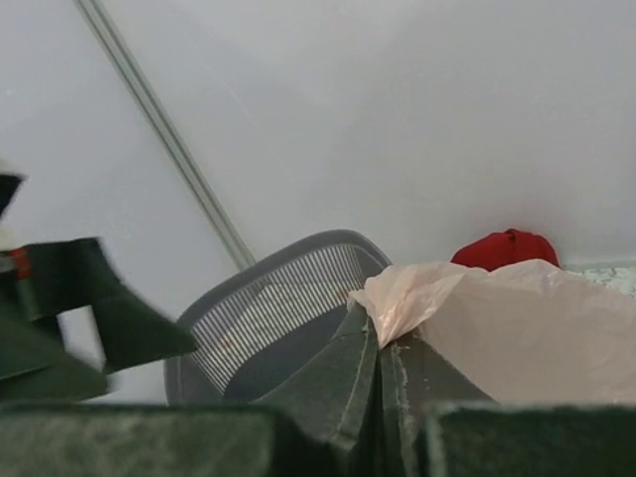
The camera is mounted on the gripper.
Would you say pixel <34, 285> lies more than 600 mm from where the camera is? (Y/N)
N
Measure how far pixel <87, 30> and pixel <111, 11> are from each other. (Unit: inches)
2.2 in
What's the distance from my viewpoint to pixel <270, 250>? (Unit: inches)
49.6 in
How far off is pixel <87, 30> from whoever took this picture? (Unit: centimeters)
107.1 cm
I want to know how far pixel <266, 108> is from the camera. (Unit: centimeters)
102.5 cm
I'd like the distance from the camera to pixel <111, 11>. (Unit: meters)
1.059 m
